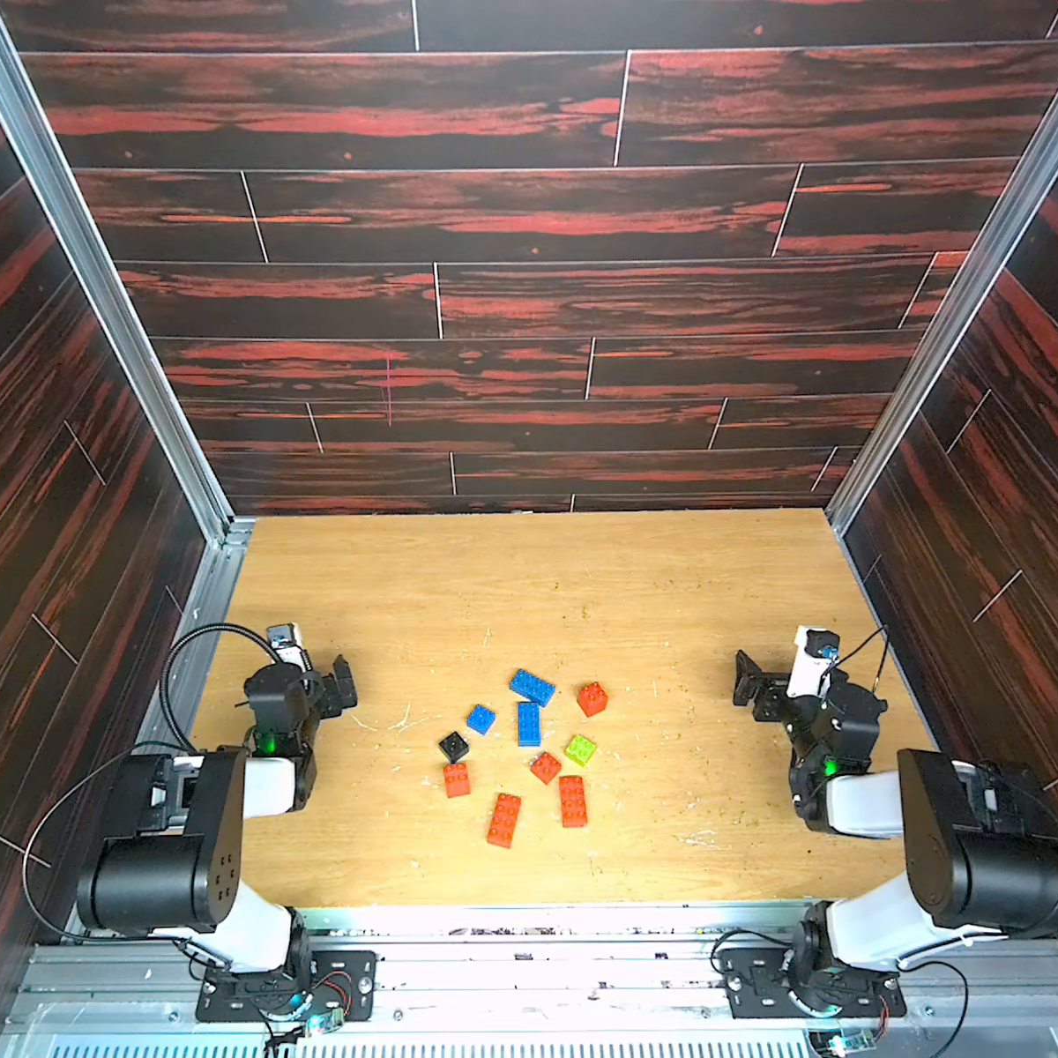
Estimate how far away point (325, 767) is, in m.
0.94
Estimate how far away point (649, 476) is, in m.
1.19
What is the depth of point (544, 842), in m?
0.86
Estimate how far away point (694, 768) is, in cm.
92.6
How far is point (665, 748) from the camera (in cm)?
94.3
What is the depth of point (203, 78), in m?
0.71
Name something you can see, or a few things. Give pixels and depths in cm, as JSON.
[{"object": "green square brick", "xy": [579, 748], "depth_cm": 92.6}, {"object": "black square brick", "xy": [453, 745], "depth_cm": 92.4}, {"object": "red long brick", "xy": [500, 831], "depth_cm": 85.3}]
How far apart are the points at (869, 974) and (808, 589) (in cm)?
65.4
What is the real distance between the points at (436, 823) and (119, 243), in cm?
88.5
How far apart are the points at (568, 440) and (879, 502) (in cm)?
57.3
